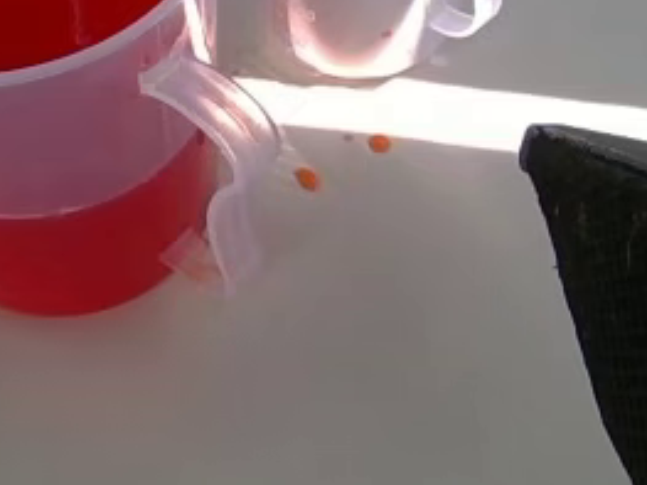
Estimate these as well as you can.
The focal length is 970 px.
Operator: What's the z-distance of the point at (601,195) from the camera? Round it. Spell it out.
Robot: nine centimetres
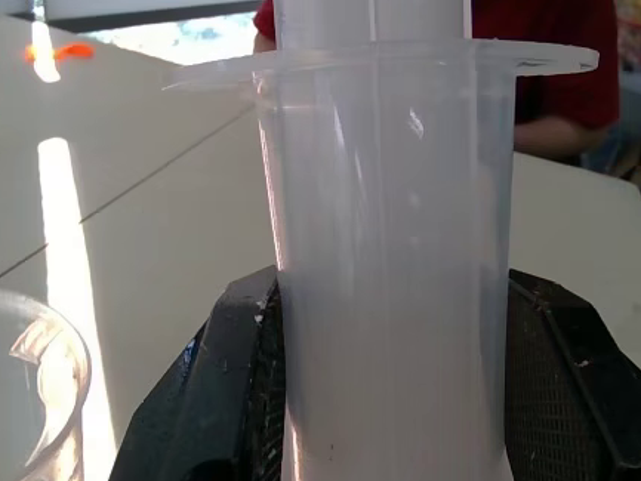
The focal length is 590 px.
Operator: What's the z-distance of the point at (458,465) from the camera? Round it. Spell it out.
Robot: nine centimetres
